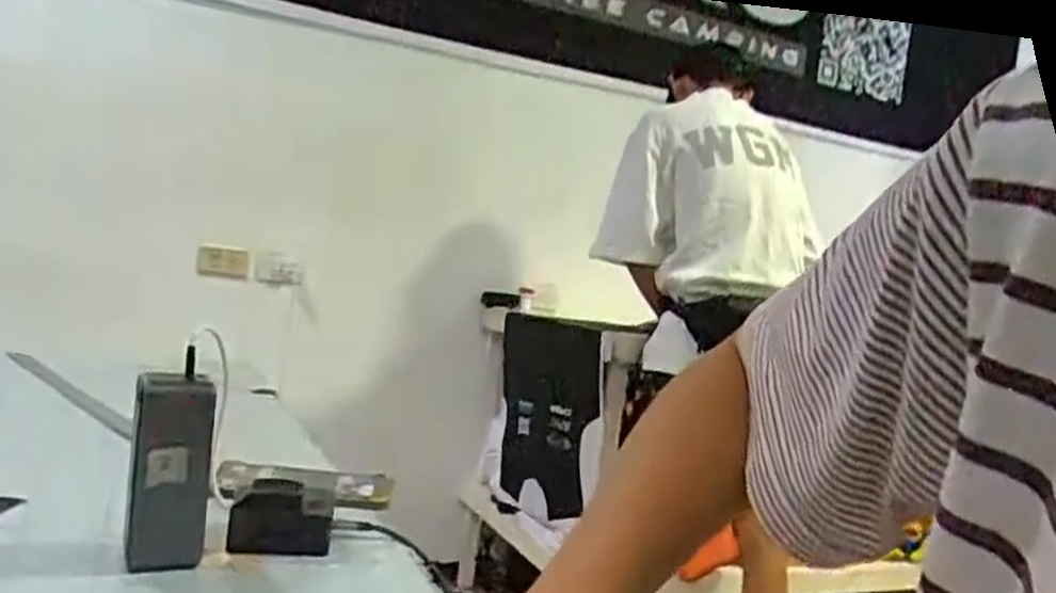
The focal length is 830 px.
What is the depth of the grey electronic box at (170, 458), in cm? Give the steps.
Opposite edges: (189, 345), (173, 569)
Physical span ≈ 15.6 cm
Span in the image = √((189 - 173)² + (569 - 345)²) = 225 px
Distance from the camera = focal length · physical span / span in the image = 830 · 15.6 / 225 = 57.5 cm
